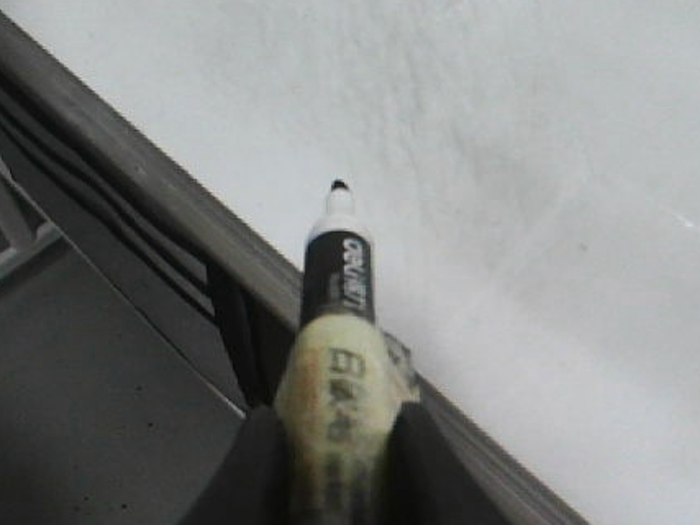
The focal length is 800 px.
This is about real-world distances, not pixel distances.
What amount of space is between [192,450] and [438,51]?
97.3 centimetres

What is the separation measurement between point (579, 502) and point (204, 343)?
1.337 ft

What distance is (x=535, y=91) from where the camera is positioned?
239 millimetres

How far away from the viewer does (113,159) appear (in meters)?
0.338

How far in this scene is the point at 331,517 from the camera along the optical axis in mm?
102

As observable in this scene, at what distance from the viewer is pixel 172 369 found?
120.0 centimetres

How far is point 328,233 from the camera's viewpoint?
0.160 meters

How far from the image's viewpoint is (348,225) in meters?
0.164

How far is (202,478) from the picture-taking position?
3.655 feet

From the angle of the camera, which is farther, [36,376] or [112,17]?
[36,376]

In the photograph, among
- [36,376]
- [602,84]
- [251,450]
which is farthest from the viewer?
[36,376]

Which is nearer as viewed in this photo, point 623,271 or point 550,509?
point 623,271

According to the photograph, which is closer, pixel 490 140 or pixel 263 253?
pixel 490 140

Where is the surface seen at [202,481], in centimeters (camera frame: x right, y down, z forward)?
(-20.4, 30.1, 111.2)

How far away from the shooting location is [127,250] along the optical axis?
0.592 m

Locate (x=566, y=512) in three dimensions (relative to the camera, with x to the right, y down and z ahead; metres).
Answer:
(0.067, 0.077, 0.251)

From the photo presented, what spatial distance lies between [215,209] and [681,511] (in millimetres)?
192

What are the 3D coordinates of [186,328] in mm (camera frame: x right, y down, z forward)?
(-128, 52, 625)

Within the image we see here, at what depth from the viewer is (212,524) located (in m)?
0.081

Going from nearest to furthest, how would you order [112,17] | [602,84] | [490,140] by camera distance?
[602,84], [490,140], [112,17]

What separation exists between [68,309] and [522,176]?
1.130 m

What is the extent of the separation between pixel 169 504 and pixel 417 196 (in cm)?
94.0

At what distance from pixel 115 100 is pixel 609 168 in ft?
0.685
